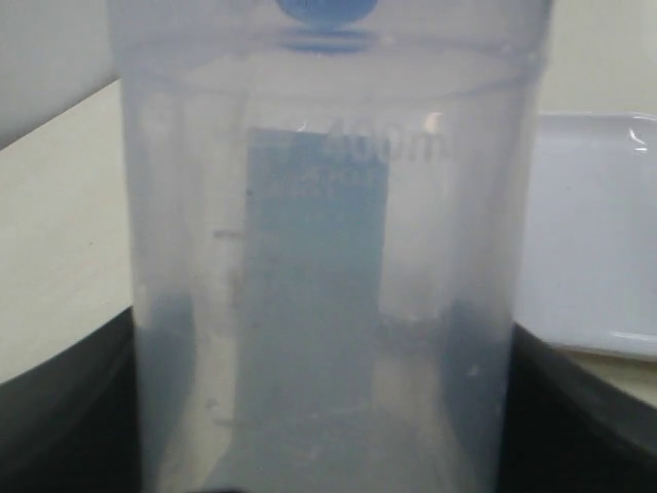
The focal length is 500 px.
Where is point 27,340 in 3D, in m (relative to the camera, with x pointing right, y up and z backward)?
(-0.135, -0.053, -0.231)

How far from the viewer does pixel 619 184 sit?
0.265 m

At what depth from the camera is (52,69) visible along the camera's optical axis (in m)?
0.449

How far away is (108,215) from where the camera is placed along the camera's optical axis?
0.308 meters

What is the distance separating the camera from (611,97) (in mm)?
350

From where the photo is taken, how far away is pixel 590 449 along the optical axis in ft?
0.241

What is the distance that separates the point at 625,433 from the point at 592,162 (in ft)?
0.814

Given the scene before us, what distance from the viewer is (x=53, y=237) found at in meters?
0.295

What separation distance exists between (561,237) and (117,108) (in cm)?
37.7

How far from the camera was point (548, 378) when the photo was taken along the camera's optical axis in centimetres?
8.3

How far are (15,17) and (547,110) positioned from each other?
0.415 meters

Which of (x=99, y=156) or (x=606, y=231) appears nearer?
(x=606, y=231)

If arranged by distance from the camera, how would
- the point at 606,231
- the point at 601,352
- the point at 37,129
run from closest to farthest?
the point at 601,352
the point at 606,231
the point at 37,129

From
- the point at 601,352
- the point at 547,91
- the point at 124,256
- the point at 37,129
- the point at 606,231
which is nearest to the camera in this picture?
the point at 601,352

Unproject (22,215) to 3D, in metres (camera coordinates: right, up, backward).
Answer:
(-0.191, 0.005, -0.321)

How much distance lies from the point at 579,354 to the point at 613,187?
11.4 centimetres

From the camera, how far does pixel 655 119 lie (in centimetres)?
31.2

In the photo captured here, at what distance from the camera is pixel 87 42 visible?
48.2 cm

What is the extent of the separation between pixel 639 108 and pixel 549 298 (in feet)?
0.641

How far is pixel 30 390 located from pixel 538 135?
1.011 ft

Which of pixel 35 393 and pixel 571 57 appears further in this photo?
pixel 571 57

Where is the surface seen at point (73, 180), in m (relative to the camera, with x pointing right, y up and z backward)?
(-0.173, 0.030, -0.349)

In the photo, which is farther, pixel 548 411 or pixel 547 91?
pixel 547 91
